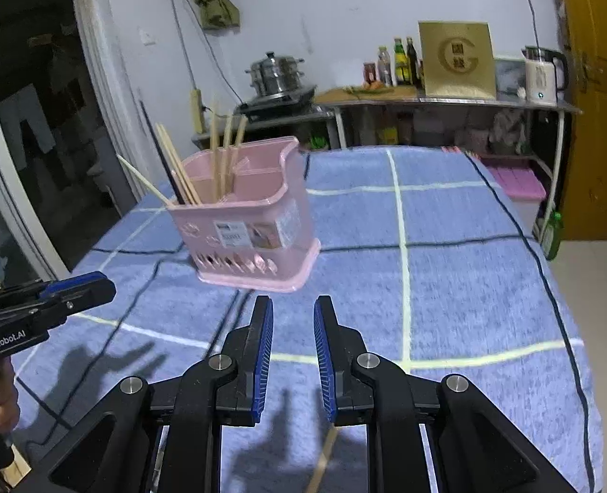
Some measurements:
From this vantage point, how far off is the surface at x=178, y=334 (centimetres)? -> approx. 29.0 cm
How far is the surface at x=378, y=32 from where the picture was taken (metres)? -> approx. 1.175 m
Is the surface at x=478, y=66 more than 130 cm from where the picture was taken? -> no
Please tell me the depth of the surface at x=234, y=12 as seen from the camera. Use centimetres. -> approx. 126.2 cm
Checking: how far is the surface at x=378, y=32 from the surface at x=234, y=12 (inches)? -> approx. 33.3 in
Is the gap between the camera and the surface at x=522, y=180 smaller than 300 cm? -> yes
